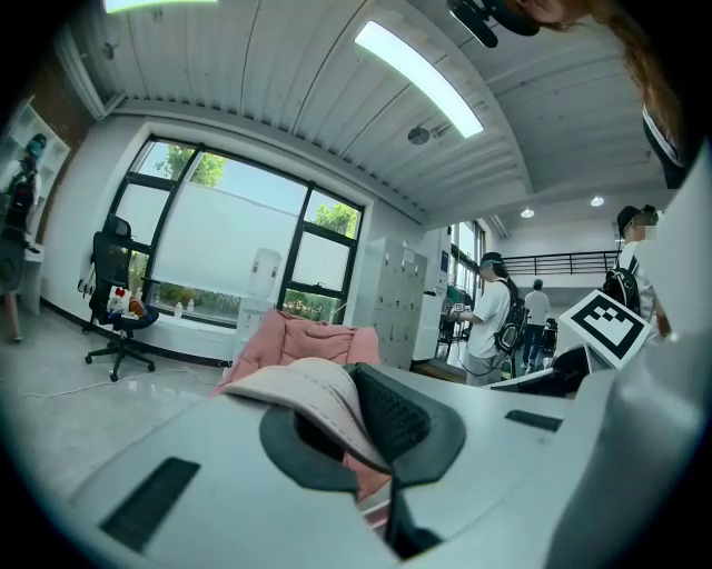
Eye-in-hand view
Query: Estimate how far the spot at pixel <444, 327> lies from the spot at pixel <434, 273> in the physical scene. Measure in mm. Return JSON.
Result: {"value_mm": 1151}
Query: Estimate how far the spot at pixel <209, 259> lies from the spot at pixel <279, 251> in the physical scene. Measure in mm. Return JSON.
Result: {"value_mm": 872}
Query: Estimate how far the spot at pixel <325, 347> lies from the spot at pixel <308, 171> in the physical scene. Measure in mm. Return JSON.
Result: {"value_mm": 2250}
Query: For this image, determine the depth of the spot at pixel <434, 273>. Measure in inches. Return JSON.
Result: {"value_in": 132.6}
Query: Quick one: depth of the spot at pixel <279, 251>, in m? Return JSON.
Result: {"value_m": 2.087}
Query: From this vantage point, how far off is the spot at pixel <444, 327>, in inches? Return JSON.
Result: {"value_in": 126.8}
